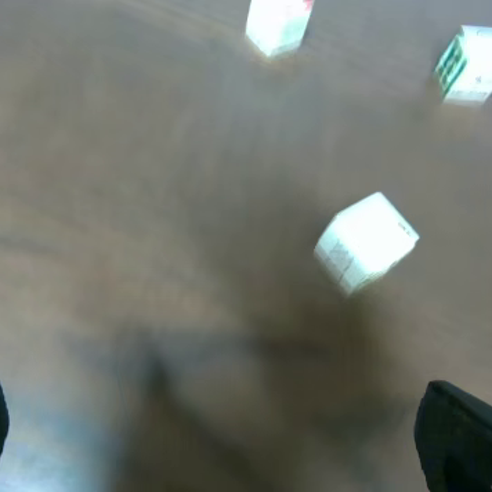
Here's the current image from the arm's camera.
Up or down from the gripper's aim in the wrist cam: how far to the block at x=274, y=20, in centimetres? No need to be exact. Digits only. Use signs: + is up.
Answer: +7
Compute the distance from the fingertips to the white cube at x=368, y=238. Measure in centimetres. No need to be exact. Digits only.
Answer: 15
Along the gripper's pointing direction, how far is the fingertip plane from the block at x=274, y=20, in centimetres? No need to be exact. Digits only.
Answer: 25
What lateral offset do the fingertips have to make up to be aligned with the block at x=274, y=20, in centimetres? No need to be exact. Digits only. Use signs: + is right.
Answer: +4
